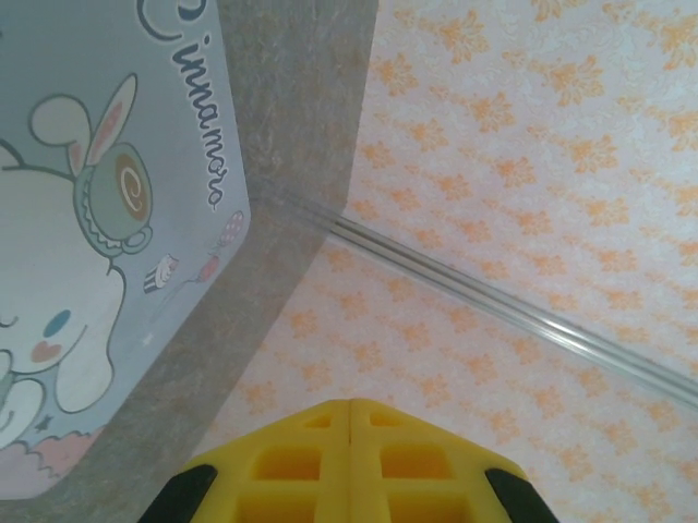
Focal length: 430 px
Guess how far the surface at 323,264 is from the lens. Measure in inches. Tell me briefly. -> I'd say 31.6 in.
Estimate depth: the surface at 128,81. Measure in inches. Tell me briefly. -> The camera is 3.7 in from the surface at 128,81.
Range to the surface at 503,181? Measure in inches. Tell me briefly. -> Depth: 22.9 in.
What's the distance to the surface at 650,506 from the camera position? Measure in inches. Tell me briefly. -> About 25.9 in.
